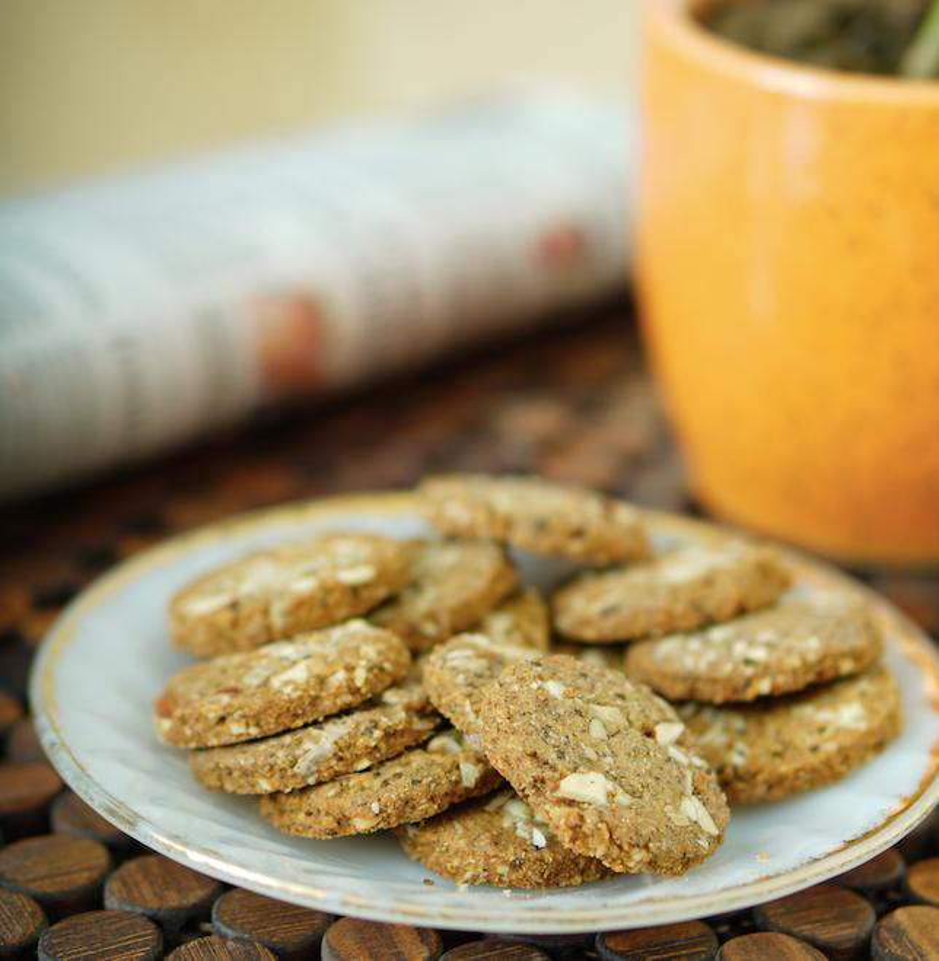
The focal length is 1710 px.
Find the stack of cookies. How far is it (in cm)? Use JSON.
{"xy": [499, 691], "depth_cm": 30.6}
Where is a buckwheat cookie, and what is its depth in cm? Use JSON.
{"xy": [763, 649], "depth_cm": 33.5}
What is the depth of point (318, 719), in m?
0.317
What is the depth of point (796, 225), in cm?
40.1
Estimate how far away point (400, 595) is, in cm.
35.9
